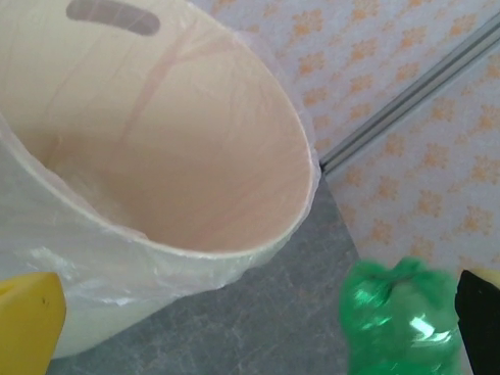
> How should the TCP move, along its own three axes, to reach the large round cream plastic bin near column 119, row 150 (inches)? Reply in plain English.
The TCP reaches the large round cream plastic bin near column 119, row 150 after a tool-frame translation of 6.7 inches to the left, 6.1 inches down and 14.6 inches forward.
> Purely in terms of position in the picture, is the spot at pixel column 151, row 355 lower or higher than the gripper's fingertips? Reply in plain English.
The spot at pixel column 151, row 355 is lower in the picture.
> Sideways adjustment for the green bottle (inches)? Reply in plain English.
With respect to the gripper tips, the lateral displacement of the green bottle is 2.6 inches to the right.
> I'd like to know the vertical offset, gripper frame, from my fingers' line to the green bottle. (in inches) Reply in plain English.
In the wrist camera image, the vertical offset of the green bottle from the gripper's pointing line is 3.2 inches down.
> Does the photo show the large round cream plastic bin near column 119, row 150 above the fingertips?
Yes.
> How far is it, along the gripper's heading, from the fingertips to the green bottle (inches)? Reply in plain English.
Depth-wise, along the approach, the green bottle lies in front of the fingers by 2.5 inches.
